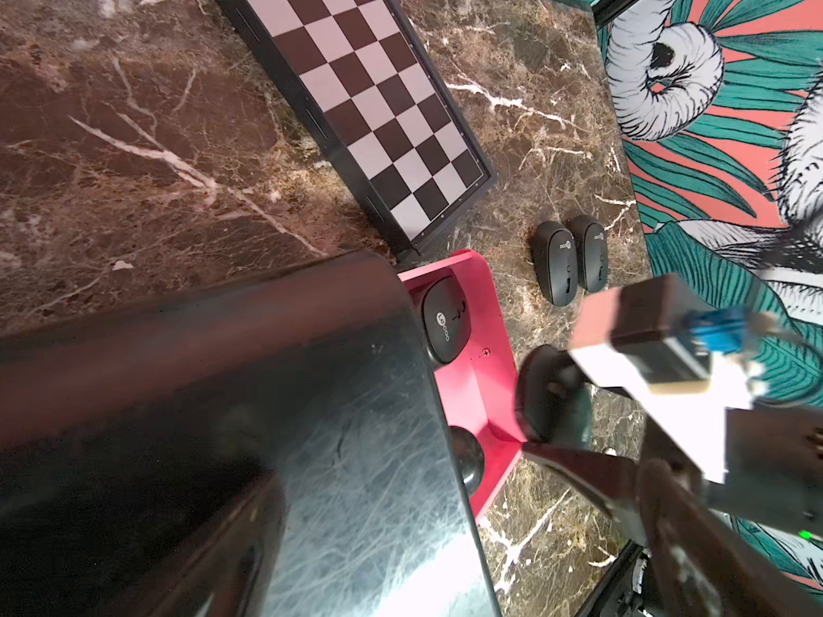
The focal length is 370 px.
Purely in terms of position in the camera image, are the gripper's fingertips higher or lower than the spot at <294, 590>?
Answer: higher
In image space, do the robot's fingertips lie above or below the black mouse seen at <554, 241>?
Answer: below
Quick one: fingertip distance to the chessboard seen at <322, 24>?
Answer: 31.6 cm
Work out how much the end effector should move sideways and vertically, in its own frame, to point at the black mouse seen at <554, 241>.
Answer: 11.0 cm right / 6.5 cm down
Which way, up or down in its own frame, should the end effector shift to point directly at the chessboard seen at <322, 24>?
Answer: up
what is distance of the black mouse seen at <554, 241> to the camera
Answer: 42.4 cm
